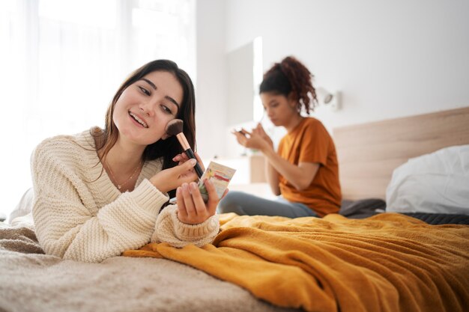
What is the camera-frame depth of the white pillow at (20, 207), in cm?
157.2
